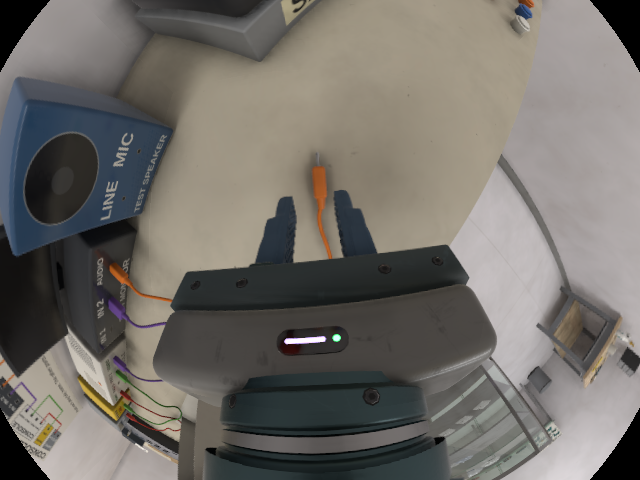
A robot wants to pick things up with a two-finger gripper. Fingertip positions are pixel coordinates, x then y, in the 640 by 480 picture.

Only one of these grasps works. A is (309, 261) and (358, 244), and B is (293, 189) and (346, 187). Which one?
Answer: B

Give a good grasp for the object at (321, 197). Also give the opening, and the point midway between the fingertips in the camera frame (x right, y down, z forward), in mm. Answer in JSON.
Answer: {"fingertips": [[295, 193], [343, 194]], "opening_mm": 46, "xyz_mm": [0, -44, 204]}

